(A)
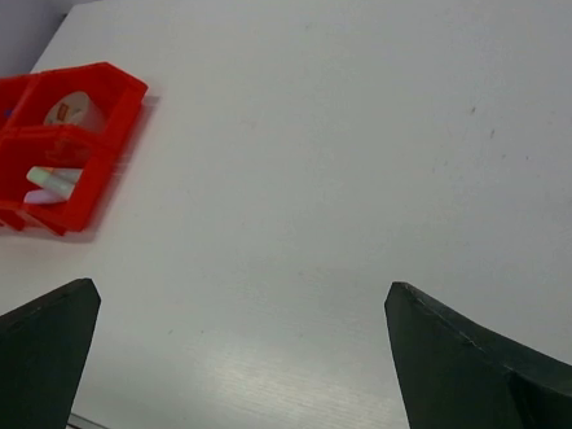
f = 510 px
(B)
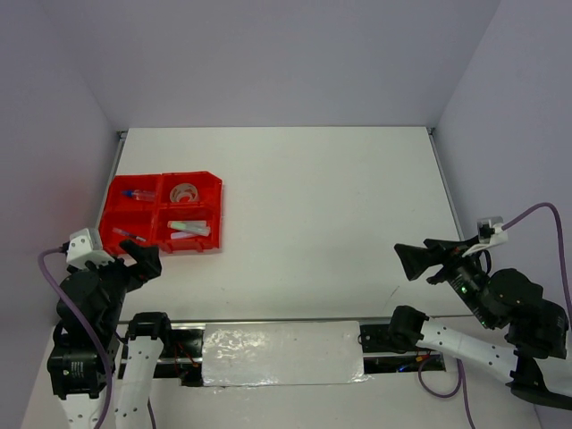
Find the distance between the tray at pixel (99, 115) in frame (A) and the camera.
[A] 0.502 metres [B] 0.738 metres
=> B
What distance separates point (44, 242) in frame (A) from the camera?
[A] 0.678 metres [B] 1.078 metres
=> A
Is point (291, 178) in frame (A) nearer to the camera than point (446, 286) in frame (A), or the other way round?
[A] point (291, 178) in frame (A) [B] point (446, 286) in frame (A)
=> B
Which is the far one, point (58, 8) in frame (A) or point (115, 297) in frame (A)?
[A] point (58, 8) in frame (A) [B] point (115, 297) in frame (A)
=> A
